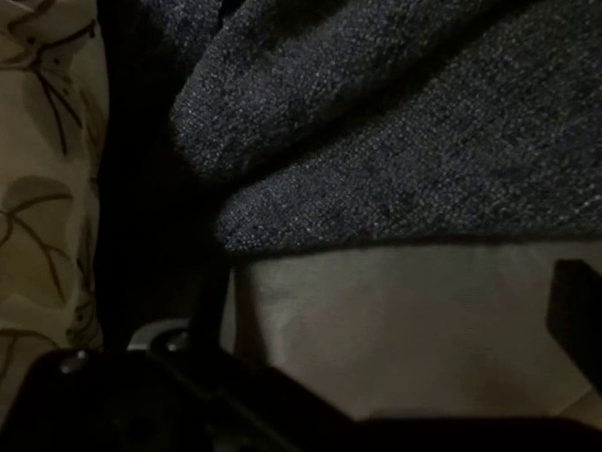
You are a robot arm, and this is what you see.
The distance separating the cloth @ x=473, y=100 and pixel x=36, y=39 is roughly 0.197 meters.
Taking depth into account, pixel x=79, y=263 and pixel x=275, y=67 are 0.128 meters apart.
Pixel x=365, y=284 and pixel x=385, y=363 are 0.037 meters apart.
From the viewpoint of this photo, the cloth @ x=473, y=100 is 0.268 meters away.
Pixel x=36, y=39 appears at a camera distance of 0.255 meters.
